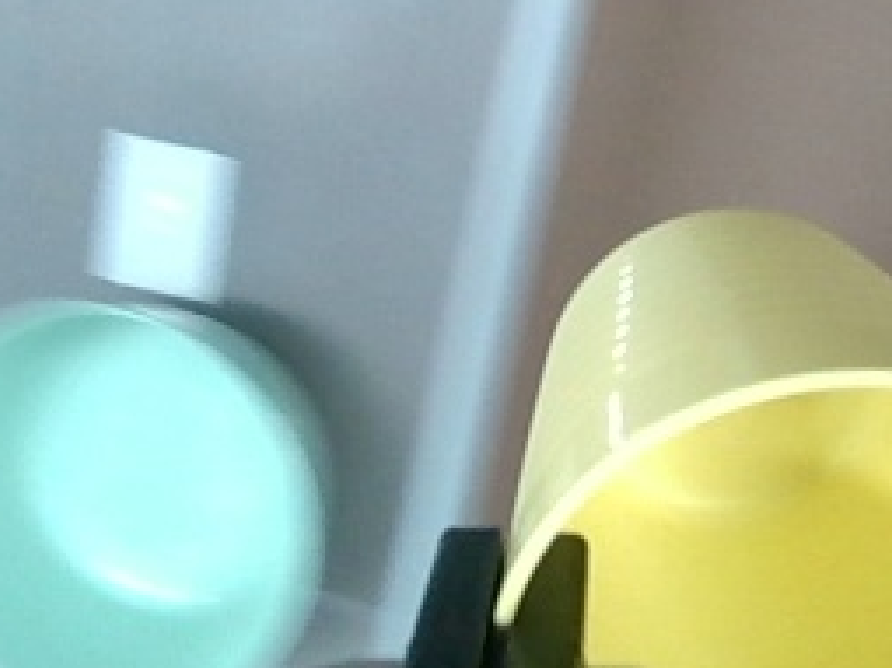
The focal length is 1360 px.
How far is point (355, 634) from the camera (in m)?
0.419
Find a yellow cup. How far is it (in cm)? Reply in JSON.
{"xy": [865, 554], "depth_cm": 21.1}
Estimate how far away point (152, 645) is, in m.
0.404
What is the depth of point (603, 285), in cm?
21.1
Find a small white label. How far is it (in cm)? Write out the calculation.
Pixel: (166, 211)
Edge pixels: (152, 290), (173, 145)
Size in pixels = sqrt((173 - 152)**2 + (290 - 145)**2) = 147 px
Actual size ~ 4.5 cm
Distance = focal length * actual size / size in pixels = 1360 * 4.5 / 147 = 41.6 cm
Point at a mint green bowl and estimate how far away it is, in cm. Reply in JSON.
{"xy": [113, 501], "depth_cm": 41.9}
